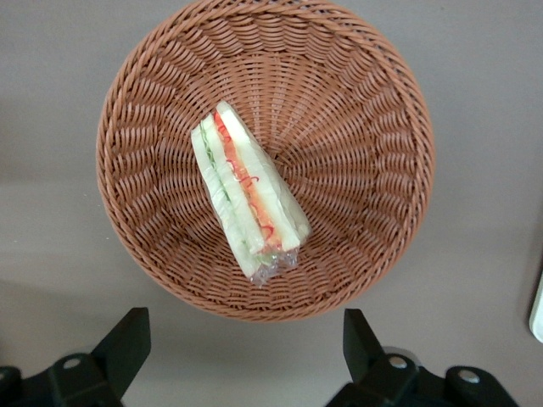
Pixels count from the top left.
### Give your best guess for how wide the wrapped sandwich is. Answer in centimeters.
around 5.6 centimeters

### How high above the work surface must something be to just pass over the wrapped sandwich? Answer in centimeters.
around 13.1 centimeters

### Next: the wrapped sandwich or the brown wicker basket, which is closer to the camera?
the wrapped sandwich

